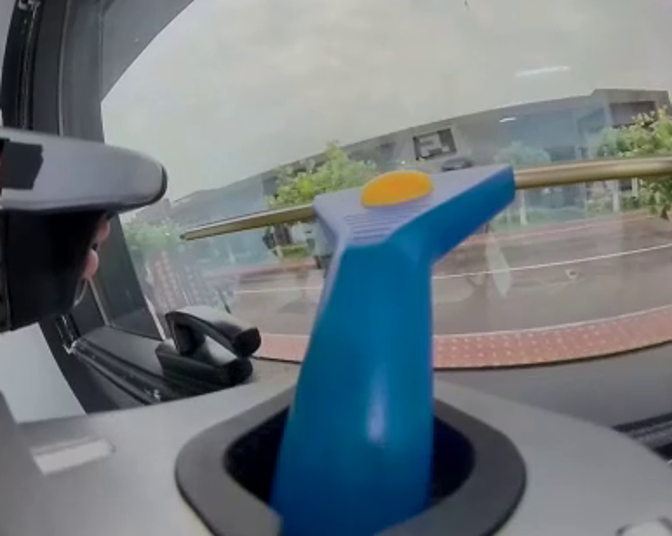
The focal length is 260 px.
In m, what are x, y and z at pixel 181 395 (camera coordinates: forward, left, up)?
(0.194, 0.128, -0.107)

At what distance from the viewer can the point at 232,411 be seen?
0.238 feet

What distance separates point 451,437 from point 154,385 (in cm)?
26.9

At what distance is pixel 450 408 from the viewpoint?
0.240 feet

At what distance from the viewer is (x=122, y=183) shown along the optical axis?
10.1 cm

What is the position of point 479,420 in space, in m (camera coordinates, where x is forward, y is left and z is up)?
(0.065, -0.041, -0.045)

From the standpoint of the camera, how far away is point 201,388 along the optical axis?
0.194 m

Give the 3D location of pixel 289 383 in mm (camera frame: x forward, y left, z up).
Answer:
(90, 17, -41)

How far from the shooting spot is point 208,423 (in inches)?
2.60

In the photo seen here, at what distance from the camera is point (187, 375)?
20.5cm

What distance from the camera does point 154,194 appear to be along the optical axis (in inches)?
4.58

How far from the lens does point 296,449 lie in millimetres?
66

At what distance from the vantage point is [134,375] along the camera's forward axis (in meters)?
0.250
